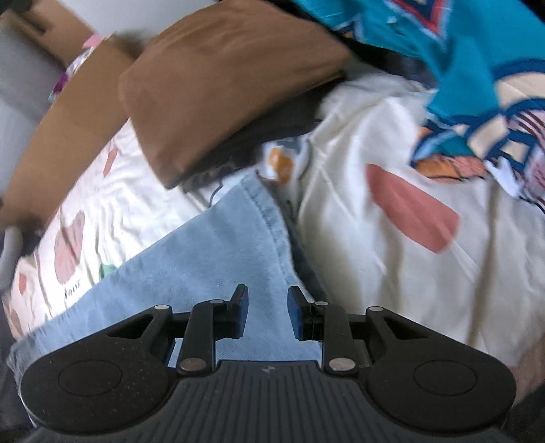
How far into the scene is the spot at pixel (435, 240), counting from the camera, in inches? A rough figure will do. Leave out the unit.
7
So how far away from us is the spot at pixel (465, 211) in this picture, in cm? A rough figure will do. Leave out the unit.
17
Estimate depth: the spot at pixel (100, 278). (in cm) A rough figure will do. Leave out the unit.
37
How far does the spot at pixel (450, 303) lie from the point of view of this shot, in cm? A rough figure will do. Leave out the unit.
16
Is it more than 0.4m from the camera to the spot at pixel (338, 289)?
no
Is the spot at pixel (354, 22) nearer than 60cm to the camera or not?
yes
